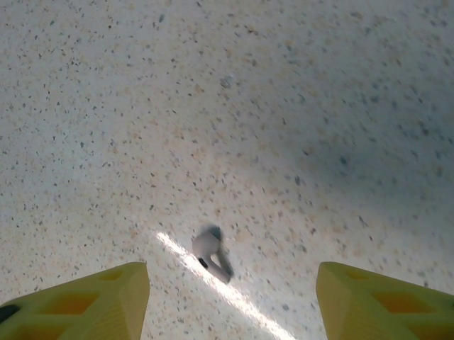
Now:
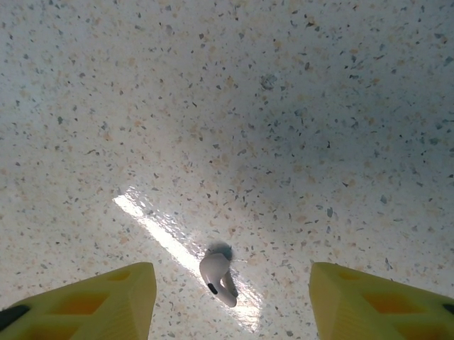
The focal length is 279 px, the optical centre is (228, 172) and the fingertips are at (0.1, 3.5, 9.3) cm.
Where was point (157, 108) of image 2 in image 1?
[147, 120]
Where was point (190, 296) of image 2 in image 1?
[191, 279]
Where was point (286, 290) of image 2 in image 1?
[273, 262]
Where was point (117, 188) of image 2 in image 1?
[125, 190]
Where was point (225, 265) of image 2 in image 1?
[214, 242]
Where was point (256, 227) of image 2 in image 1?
[237, 205]
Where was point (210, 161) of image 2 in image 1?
[191, 155]
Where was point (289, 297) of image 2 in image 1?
[277, 268]
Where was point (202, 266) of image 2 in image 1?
[194, 245]
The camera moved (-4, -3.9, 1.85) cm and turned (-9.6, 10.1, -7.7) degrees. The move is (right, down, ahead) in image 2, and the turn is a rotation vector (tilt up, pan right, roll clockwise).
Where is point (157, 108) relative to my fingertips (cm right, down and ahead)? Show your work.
In image 1: (147, 120)
Lens distortion: small
Without the rotation = (147, 120) rotated by (9.6, -10.1, 7.7) degrees = (97, 48)
Shift in x = 97 - 157 = -60 px
Pixels from centre = 97 - 228 = -131 px
Depth = (focal length * move right - pixels from centre * move ahead) / shift = (279 * (-4) - (-131) * 1.85) / (-60) = (-1116 - (-242.35)) / (-60) = -873.65 / (-60) = 14.6 cm
Right of the camera = (x - centre x) * depth / focal length = (157 - 228) * 14.6 / 279 = -3.7 cm
Down from the camera = (y - centre y) * depth / focal length = (108 - 172) * 14.6 / 279 = -3.3 cm
Offset = (right, down, depth) - fingertips = (-3.7, -3.3, 14.6) - (0.1, 3.5, 9.3) = (-3.8, -6.8, 5.3) cm
Would the fingertips close on that exact spot? no
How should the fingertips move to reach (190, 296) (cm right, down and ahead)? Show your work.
In image 1: (191, 279)
Lens distortion: small
Without the rotation = (191, 279) rotated by (9.6, -10.1, 7.7) degrees = (131, 222)
Shift in y = 222 - 296 = -74 px
Pixels from centre = 222 - 172 = 50 px
Depth = (focal length * move down - pixels from centre * move ahead) / shift = (279 * (-3.9) - 50 * 1.85) / (-74) = (-1088.1 - 92.5) / (-74) = -1180.6 / (-74) = 16.0 cm
Right of the camera = (x - centre x) * depth / focal length = (190 - 228) * 16.0 / 279 = -2.2 cm
Down from the camera = (y - centre y) * depth / focal length = (296 - 172) * 16.0 / 279 = 7.1 cm
Offset = (right, down, depth) - fingertips = (-2.2, 7.1, 16.0) - (0.1, 3.5, 9.3) = (-2.3, 3.6, 6.7) cm
Would the fingertips close on that exact spot? no
